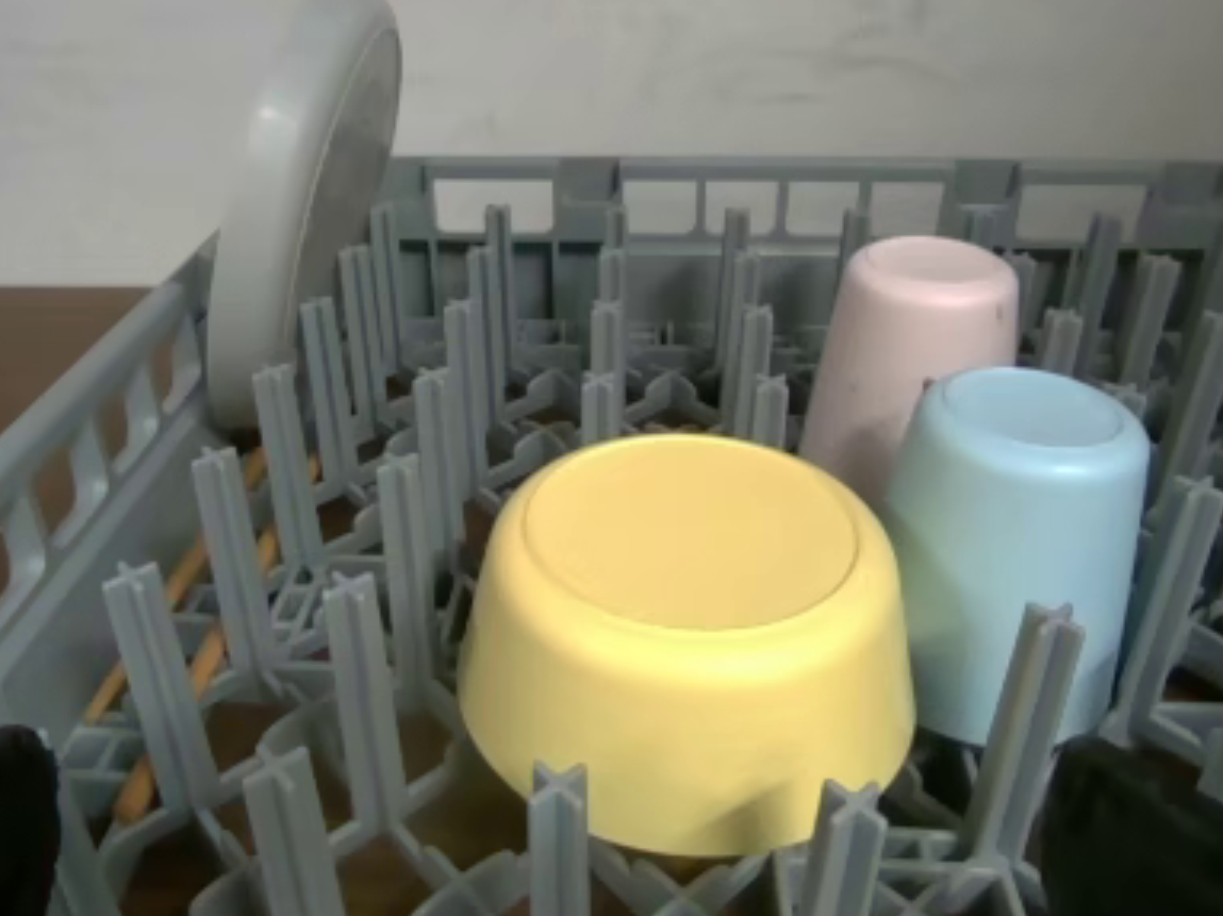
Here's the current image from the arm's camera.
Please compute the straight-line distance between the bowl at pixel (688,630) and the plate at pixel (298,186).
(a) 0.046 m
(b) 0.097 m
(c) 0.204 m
(c) 0.204 m
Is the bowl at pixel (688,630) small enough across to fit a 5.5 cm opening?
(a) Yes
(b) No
(b) No
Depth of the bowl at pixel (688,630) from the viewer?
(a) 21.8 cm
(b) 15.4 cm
(a) 21.8 cm
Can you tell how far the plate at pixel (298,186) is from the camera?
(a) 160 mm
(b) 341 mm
(b) 341 mm
